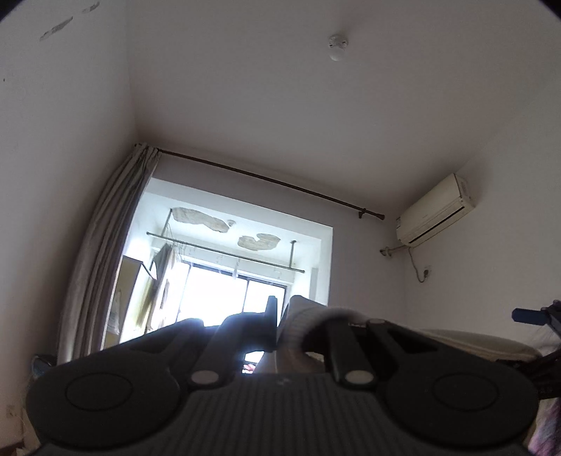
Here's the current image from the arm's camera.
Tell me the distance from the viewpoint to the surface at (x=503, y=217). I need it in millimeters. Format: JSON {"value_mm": 1272}
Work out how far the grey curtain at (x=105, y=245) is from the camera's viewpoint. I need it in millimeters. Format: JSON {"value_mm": 1666}
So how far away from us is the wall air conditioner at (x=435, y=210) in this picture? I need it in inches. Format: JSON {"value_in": 70.3}
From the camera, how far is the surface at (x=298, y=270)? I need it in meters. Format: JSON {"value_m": 3.287}
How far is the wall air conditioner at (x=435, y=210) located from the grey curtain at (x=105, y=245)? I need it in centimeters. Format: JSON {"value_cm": 255.7}
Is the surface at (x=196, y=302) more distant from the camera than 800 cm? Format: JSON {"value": false}
